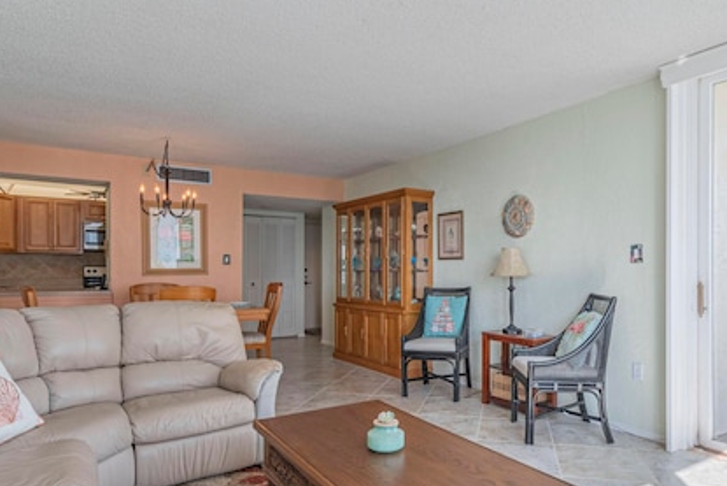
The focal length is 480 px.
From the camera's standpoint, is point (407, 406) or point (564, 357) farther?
point (407, 406)

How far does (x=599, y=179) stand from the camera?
11.4 feet

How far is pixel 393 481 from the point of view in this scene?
1.41m

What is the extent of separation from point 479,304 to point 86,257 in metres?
5.82

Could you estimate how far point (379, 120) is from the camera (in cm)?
428

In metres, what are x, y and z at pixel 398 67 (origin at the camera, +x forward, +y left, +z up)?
(3.17, -0.24, 1.10)

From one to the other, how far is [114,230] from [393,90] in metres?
3.71

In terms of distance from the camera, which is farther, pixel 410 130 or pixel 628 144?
pixel 410 130

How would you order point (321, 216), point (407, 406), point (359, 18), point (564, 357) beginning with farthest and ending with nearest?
point (321, 216)
point (407, 406)
point (564, 357)
point (359, 18)

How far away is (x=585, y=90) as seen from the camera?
3.41 meters

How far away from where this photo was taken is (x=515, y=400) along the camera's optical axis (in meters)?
3.45

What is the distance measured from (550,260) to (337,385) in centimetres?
239

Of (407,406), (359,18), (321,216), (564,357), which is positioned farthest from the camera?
(321,216)

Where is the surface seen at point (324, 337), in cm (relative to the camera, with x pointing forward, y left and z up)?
(753, 56, -149)

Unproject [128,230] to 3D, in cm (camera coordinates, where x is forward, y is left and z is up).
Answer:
(572, 258, 11)

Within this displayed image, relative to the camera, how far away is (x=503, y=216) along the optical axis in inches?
172

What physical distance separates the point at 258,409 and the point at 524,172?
2.90 metres

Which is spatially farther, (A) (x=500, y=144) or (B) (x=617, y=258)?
(A) (x=500, y=144)

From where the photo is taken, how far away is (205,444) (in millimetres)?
2614

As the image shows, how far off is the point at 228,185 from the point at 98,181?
4.47 ft

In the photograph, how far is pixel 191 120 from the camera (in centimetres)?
438

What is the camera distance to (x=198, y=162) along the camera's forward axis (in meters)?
6.01

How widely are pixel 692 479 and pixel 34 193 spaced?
7.97m
